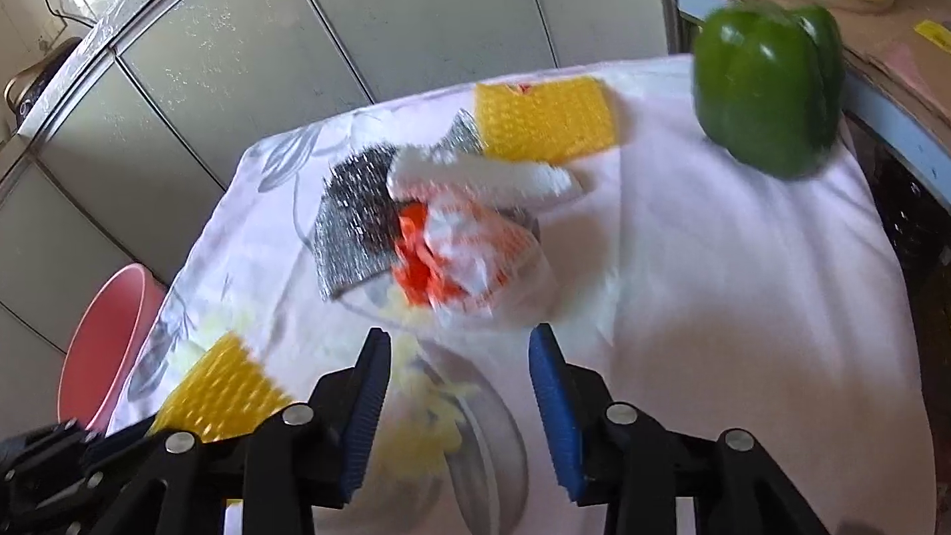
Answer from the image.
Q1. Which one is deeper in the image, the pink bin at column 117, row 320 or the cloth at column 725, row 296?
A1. pink bin

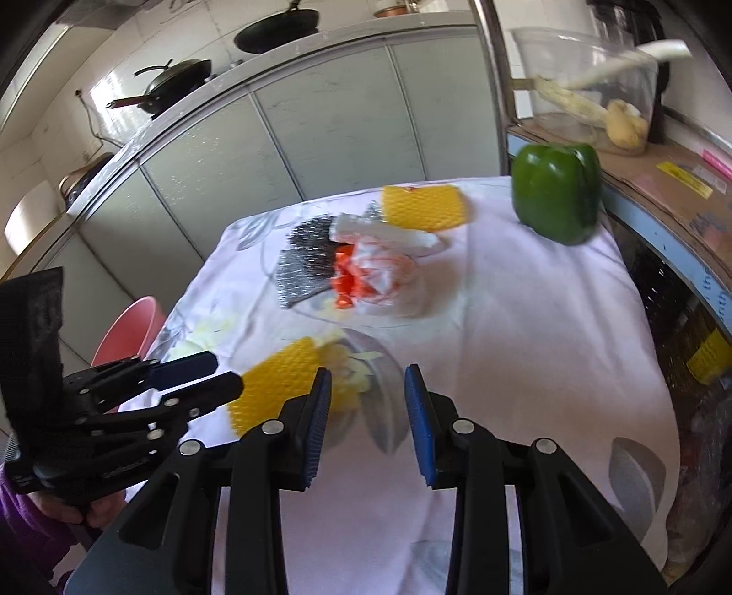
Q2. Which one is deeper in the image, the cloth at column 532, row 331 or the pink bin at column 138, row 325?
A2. pink bin

